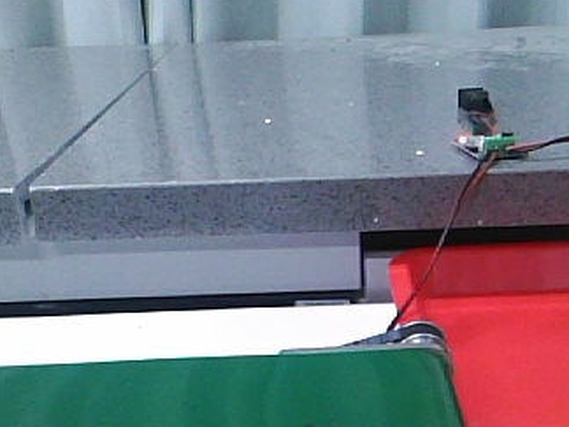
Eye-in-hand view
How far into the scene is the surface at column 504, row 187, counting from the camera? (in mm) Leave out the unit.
558
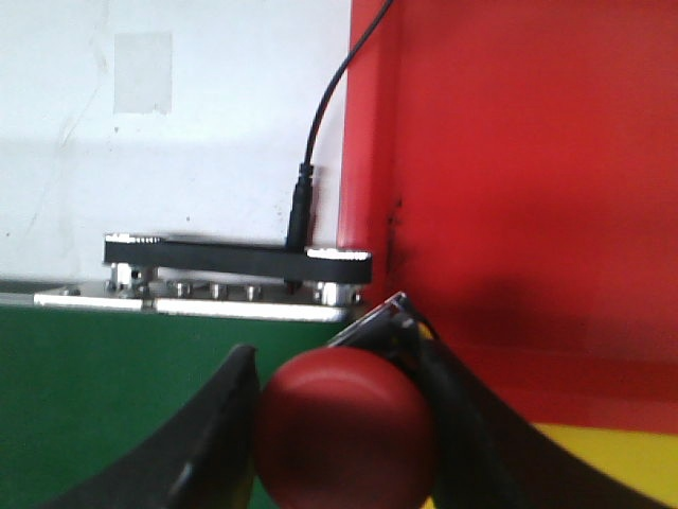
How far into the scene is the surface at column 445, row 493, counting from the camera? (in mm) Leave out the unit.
93
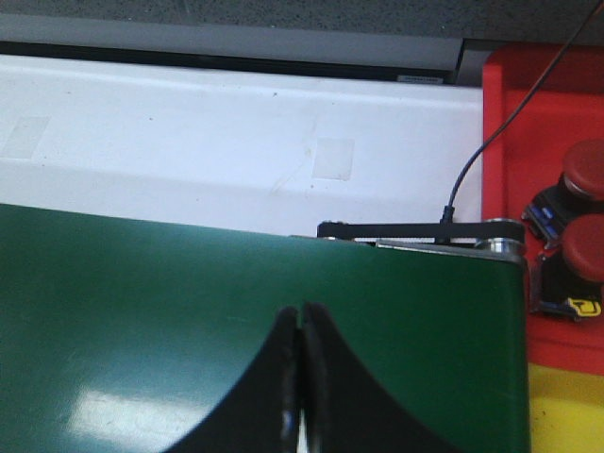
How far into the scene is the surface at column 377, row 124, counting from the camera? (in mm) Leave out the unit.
386
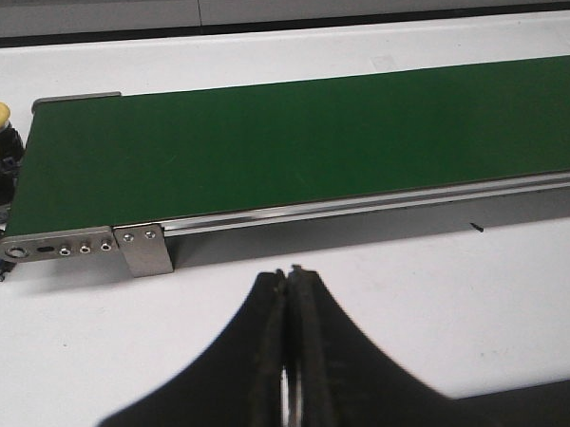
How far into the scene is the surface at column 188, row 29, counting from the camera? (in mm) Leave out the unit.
615
